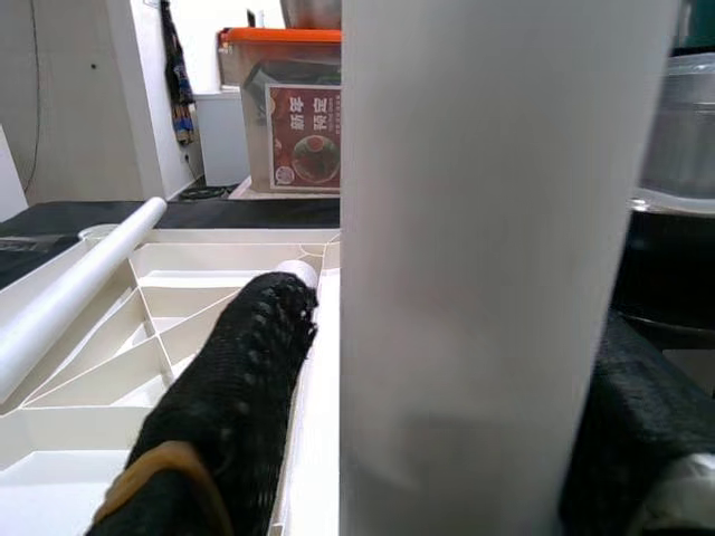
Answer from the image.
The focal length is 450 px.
Farther one, pixel (487, 203) or the orange-lidded box located at (279, 89)? Tell me briefly.
=> It would be the orange-lidded box located at (279, 89).
Find the distance between pixel (261, 509) and the camera. Tell me briefly.
=> That's 6.9 centimeters.
What is the distance between the camera and pixel (375, 504)? Tell me briefly.
=> It's about 6.5 centimeters away.
Measured from the camera, is pixel (665, 195) farther than pixel (406, 160)? True or false?
=> true
